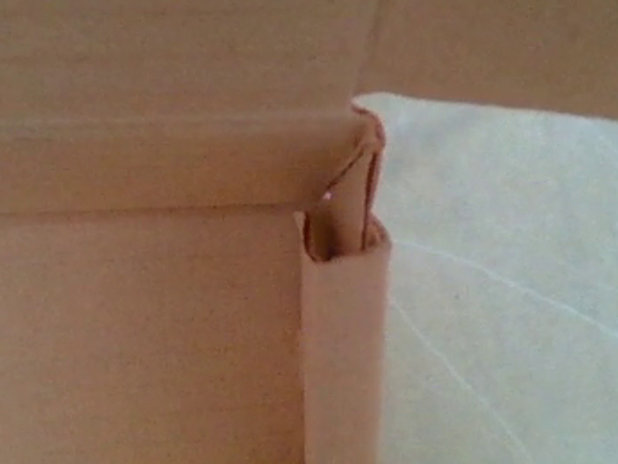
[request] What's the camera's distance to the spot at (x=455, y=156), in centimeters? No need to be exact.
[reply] The spot at (x=455, y=156) sits about 10 centimeters away.
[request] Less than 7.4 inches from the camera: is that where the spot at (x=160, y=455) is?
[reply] yes
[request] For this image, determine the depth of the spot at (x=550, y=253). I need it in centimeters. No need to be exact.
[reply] About 10 centimeters from the camera.
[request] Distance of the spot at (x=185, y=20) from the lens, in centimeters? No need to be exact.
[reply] About 9 centimeters from the camera.
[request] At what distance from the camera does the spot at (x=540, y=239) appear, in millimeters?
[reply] Roughly 101 millimeters.
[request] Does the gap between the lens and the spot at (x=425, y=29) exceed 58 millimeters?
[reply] yes
